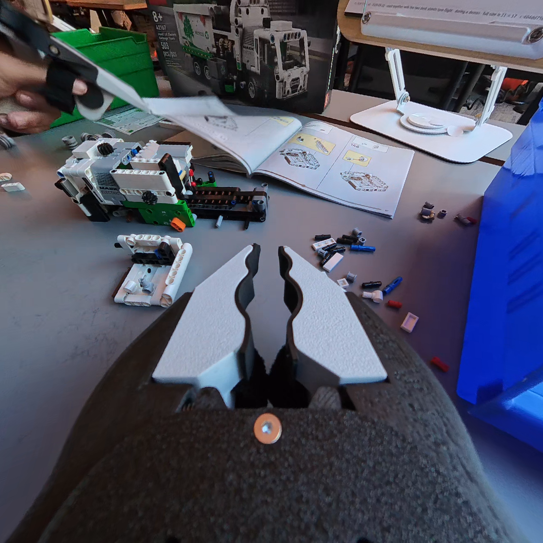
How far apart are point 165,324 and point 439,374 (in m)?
0.183

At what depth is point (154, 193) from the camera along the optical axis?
0.226 meters

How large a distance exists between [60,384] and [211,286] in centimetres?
15.7

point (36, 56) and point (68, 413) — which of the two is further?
point (36, 56)

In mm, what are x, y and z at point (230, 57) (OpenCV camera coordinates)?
(-78, -410, 436)

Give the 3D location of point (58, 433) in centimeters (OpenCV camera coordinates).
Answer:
(-13.5, 10.2, 14.4)

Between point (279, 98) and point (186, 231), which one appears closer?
point (186, 231)

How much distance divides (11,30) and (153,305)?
291 mm

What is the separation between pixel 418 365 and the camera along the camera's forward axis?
0.067 meters

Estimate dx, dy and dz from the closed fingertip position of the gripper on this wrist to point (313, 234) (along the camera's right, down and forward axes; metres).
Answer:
(0.047, -0.025, 0.096)

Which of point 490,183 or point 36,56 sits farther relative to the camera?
point 490,183

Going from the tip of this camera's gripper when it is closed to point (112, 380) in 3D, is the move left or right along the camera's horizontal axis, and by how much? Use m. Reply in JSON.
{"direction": "left", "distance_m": 0.043}

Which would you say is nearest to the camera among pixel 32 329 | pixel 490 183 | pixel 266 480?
pixel 266 480

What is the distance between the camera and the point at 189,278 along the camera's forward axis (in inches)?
8.48

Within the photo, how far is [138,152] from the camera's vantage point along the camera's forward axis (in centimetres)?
25.4

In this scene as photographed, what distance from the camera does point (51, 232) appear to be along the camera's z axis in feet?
0.852

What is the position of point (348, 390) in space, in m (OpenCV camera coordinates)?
(0.021, 0.032, 0.061)

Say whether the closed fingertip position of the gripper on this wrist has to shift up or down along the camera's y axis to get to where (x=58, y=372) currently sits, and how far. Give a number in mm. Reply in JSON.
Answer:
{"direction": "down", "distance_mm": 89}

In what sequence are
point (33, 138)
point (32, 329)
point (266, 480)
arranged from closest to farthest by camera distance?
1. point (266, 480)
2. point (32, 329)
3. point (33, 138)

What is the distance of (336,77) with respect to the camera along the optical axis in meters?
1.485

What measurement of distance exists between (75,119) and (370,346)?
2.174 feet

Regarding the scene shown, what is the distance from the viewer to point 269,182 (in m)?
0.311

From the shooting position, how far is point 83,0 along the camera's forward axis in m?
2.528

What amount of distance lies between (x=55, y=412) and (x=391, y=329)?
0.691 feet

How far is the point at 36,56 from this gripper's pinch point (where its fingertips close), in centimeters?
32.5

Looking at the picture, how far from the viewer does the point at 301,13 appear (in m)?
0.360

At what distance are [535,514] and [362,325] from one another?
0.505ft
